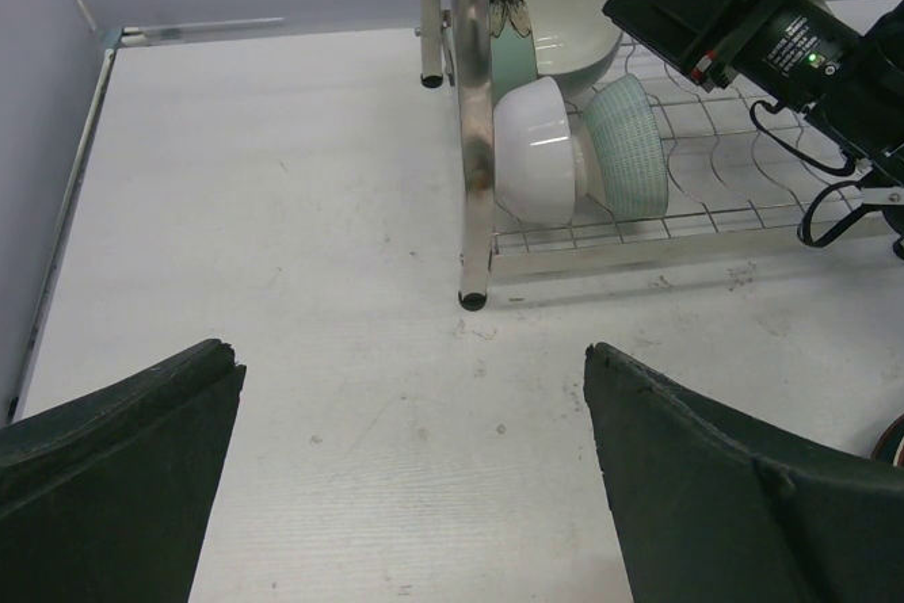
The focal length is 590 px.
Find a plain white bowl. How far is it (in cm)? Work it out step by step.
Pixel: (537, 189)
Endpoints: (533, 83), (536, 223)
Span in the image = sqrt((536 - 533)**2 + (223 - 83)**2) = 140 px
Physical span ~ 9.9 cm
Distance from the camera = focal length * physical span / span in the image = 590 * 9.9 / 140 = 41.7 cm
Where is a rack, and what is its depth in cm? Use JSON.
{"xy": [744, 189], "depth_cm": 53.7}
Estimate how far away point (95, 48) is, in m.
0.665
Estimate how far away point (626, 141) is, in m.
0.407
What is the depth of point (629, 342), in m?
0.464
